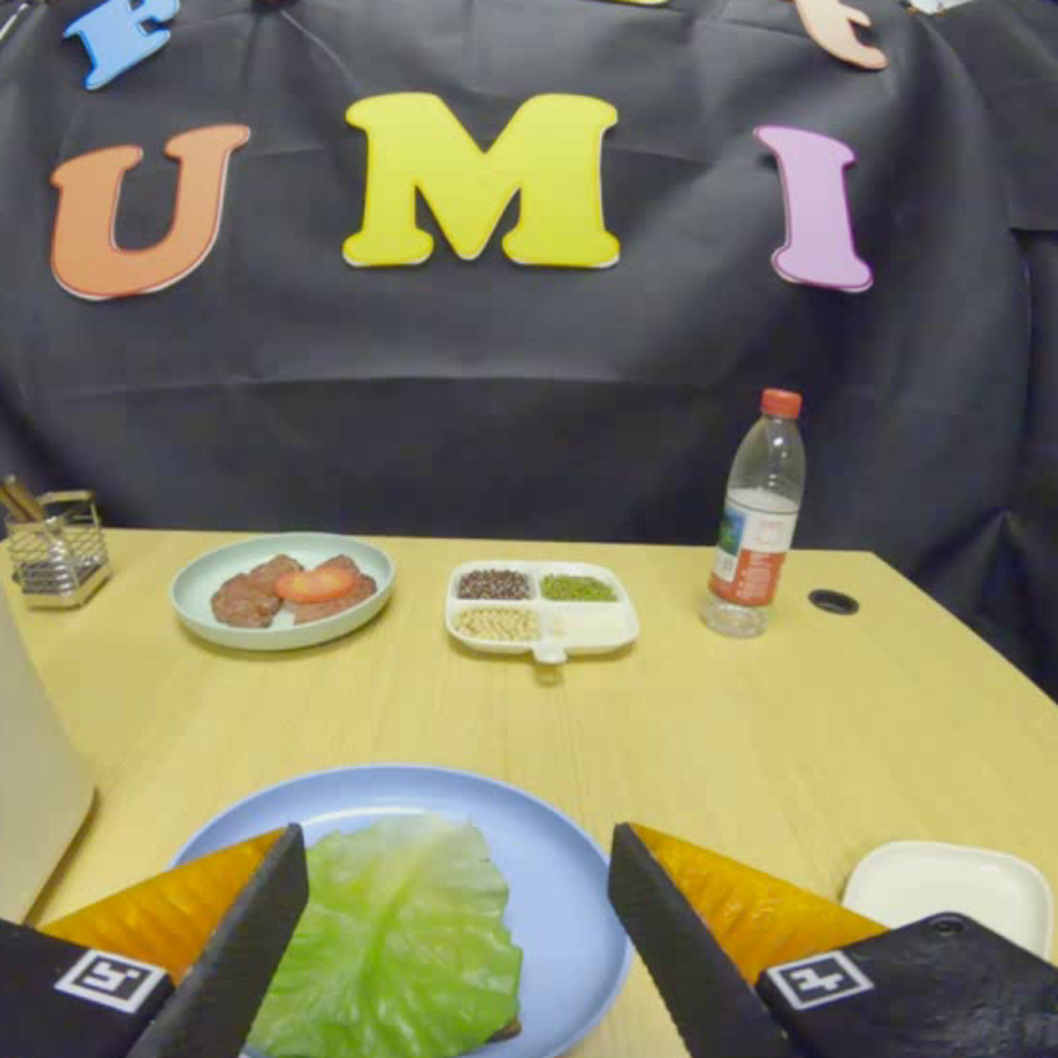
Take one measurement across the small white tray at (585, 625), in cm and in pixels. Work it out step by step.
Real span ≈ 16.3 cm
Edge pixels: (445, 612), (634, 612)
Span in the image = 634 - 445 = 189 px
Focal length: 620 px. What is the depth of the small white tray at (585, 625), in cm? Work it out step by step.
Depth = focal length × real span / span in the image = 620 × 16.3 / 189 = 53.5 cm
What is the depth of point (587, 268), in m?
0.70
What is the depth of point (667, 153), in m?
0.62
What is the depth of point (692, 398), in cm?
76.7
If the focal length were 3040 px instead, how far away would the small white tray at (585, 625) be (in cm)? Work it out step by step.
Depth = focal length × real span / span in the image = 3040 × 16.3 / 189 = 262.2 cm
